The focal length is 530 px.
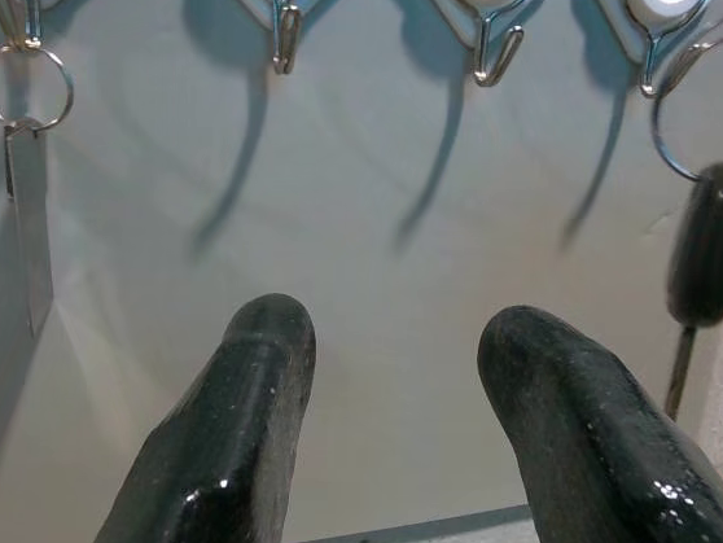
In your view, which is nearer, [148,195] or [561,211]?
[148,195]

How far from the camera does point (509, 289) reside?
0.18 m

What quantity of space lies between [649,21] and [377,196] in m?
0.10

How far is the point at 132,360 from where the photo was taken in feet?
0.50

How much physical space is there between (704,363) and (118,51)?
23.7cm

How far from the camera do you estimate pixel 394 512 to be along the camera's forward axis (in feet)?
0.62

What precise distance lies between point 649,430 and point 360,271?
109mm

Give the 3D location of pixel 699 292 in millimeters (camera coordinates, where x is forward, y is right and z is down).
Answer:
(107, 70, 4)

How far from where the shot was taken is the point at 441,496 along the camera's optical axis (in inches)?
7.60

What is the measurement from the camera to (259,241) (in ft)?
0.50

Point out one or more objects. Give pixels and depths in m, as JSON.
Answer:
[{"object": "flat metal tag", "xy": [27, 224], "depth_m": 0.135}, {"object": "key", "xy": [711, 242], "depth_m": 0.106}]

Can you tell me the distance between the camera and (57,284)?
141 millimetres

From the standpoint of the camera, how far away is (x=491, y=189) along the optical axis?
0.550ft

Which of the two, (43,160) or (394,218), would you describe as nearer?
(43,160)

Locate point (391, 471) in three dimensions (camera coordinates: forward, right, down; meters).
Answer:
(0.184, 0.011, 0.071)

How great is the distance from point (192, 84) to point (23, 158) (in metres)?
0.05

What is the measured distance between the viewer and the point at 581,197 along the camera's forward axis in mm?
177

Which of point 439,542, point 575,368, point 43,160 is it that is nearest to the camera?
point 575,368
